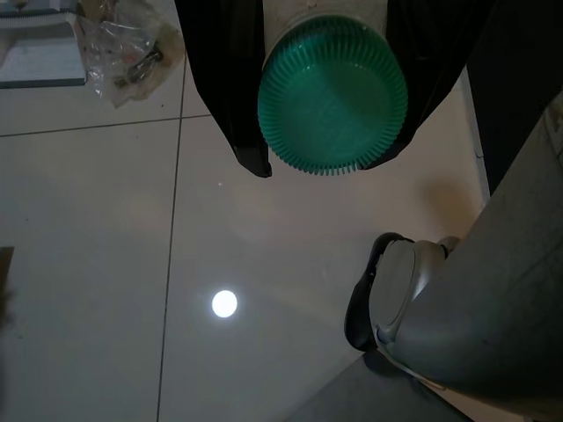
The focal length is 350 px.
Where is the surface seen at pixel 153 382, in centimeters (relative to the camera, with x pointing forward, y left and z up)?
(54.2, 20.0, -26.0)

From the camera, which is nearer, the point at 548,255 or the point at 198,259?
the point at 548,255

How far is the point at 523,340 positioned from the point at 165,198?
0.562 m

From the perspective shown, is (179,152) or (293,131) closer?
(293,131)

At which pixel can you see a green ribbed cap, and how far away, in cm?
(332, 95), 6.4 cm

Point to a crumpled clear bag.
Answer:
(128, 43)

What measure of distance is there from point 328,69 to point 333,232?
50.5cm

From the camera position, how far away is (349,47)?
0.064 metres

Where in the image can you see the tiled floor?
[132,264]

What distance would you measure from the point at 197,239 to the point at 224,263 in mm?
62

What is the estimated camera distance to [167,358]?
548 mm

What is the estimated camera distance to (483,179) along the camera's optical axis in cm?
53.9

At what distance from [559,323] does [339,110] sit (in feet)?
0.335

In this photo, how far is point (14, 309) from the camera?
0.583 meters

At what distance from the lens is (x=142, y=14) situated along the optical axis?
1.936 feet

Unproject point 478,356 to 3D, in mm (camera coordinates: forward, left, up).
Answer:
(148, -85, -60)

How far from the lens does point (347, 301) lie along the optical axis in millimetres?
539

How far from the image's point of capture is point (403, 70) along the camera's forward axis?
6.9 cm

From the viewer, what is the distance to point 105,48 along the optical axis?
2.004ft

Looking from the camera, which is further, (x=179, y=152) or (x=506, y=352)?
(x=179, y=152)
